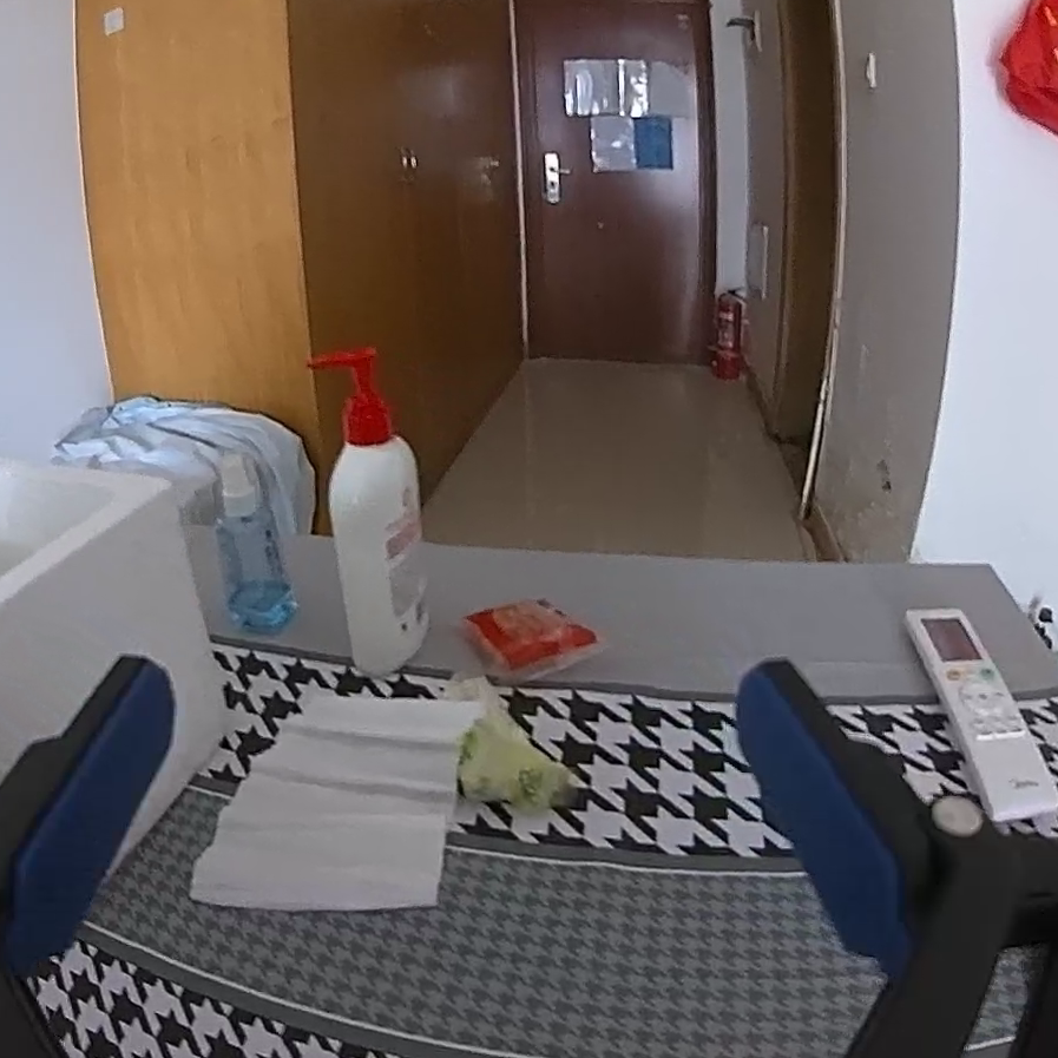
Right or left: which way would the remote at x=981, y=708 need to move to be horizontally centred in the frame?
left
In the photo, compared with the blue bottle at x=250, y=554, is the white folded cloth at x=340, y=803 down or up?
down
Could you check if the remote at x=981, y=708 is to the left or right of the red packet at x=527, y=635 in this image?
right
